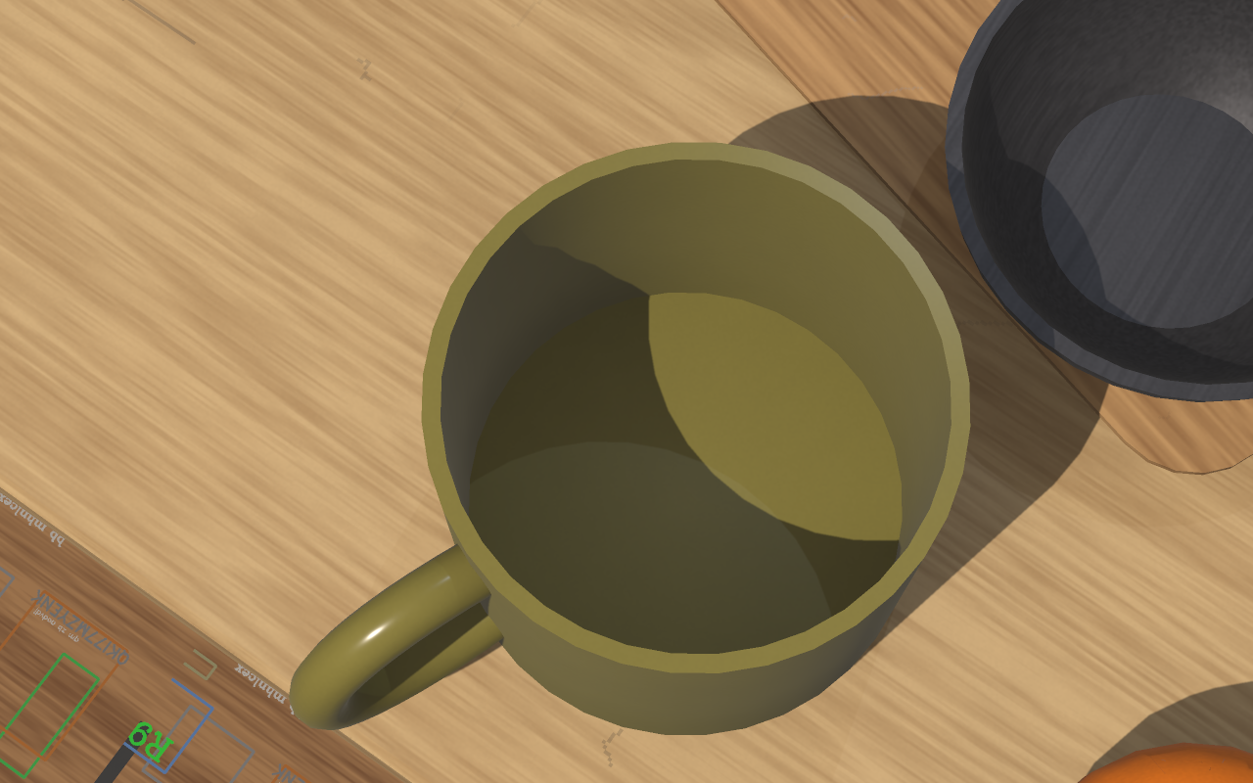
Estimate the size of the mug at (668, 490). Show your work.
Real size ~ 8.2 cm
Edges: (422, 391), (906, 586)
Apparent size = sqrt((906 - 422)**2 + (586 - 391)**2) = 522 px
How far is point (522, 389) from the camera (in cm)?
47.5
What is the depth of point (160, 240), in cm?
48.7
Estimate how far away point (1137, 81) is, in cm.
48.7
